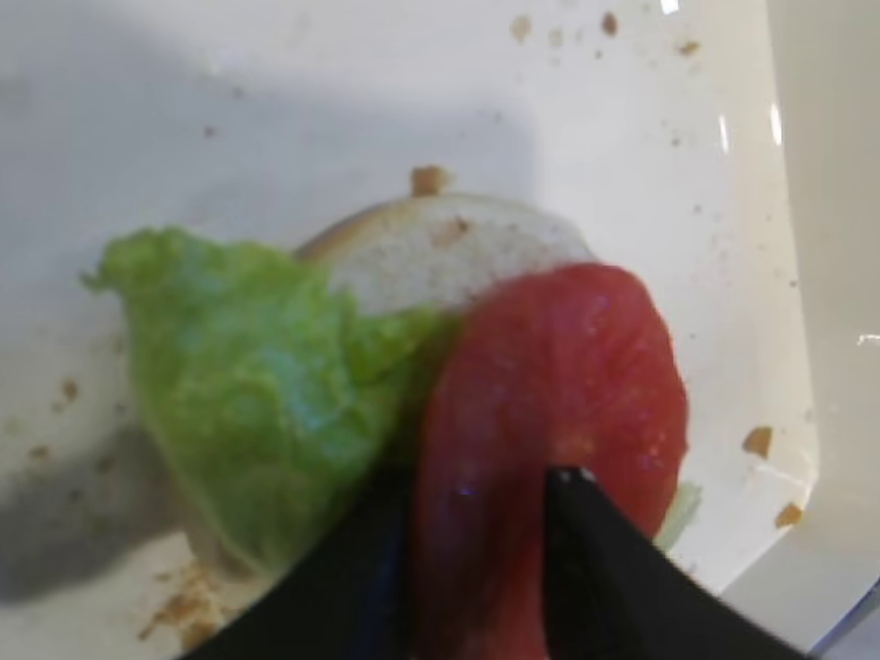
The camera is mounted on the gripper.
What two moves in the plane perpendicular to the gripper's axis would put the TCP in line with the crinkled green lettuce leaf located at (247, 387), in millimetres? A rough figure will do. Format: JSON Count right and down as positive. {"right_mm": -31, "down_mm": -28}
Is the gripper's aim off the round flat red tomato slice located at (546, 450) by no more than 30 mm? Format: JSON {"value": true}
